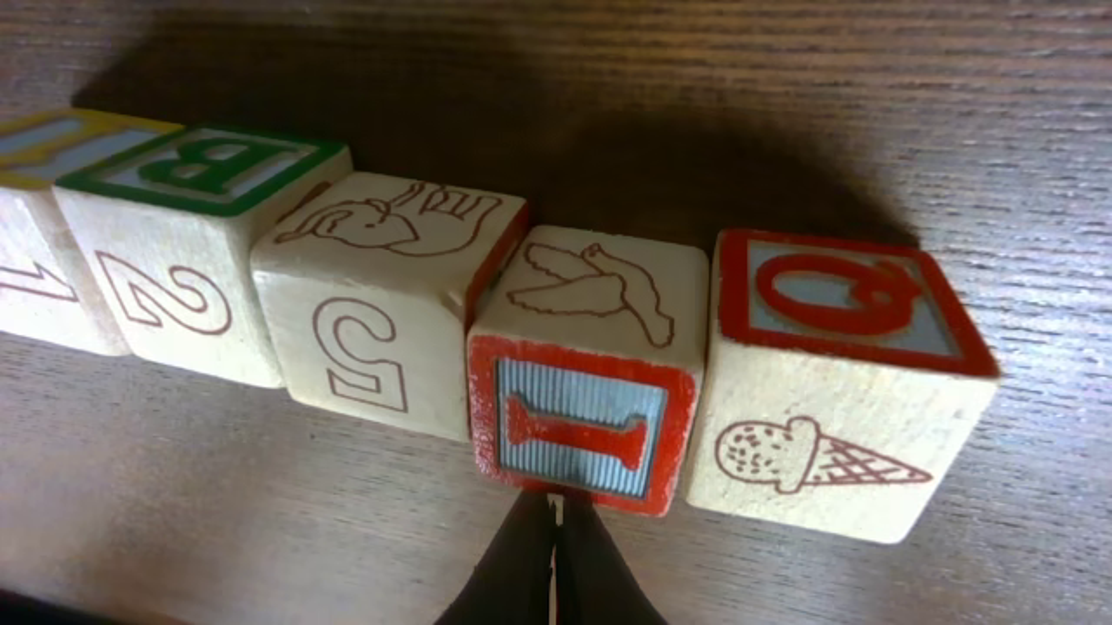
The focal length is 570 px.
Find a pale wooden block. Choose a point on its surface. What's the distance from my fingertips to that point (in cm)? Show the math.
Where the fingertips would meet: at (550, 517), depth: about 9.5 cm
Pale wooden block: at (852, 388), depth: about 6.3 cm
Ahead = object depth - fingertip depth = 6.3 - 9.5 = -3.2 cm
Right of the fingertips: about 3.4 cm
Down from the fingertips: about -2.6 cm
Distance = sqrt(ahead^2 + right^2 + down^2) = sqrt((-3.2)^2 + 3.4^2 + (-2.6)^2) = 5.3 cm
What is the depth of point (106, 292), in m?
0.08
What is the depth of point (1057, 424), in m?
0.09
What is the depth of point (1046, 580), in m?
0.11
